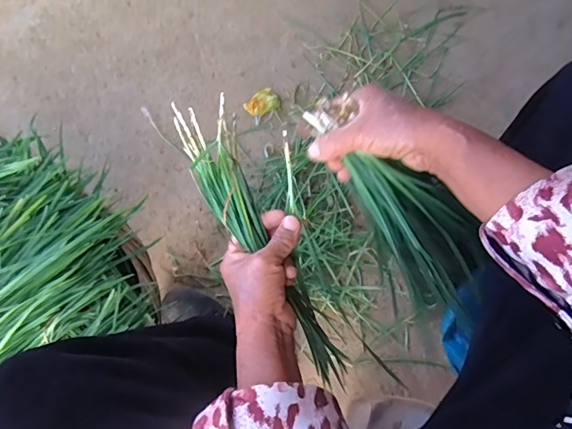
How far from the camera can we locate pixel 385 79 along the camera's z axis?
0.90m

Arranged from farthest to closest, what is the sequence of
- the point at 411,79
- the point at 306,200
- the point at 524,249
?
the point at 411,79 > the point at 306,200 > the point at 524,249

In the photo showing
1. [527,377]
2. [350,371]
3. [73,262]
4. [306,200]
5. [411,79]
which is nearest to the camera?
[527,377]

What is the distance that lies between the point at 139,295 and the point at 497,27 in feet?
2.94

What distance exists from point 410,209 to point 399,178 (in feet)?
0.12

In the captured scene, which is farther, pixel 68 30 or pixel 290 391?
pixel 68 30

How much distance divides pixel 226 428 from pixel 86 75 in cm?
84.4

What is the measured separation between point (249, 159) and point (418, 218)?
18.93 inches

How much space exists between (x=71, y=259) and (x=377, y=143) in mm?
415

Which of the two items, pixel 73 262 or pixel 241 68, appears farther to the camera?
pixel 241 68

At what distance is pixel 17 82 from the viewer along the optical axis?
91.5 cm

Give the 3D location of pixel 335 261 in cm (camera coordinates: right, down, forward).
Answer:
(8.8, 8.5, 77.7)

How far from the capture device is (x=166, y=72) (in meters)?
0.94

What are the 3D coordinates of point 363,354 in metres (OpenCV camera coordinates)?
(0.131, 0.236, 0.732)

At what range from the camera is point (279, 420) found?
323 mm

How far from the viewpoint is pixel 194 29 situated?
933 mm

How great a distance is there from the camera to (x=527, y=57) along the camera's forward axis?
928 millimetres

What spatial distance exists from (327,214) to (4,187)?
504mm

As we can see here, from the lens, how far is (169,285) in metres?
0.77

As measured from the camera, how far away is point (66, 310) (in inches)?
21.36

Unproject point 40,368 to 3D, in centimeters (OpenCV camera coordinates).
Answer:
(-17.2, 10.8, 30.4)

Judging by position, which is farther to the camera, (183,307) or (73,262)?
(183,307)

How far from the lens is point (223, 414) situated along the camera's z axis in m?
0.32
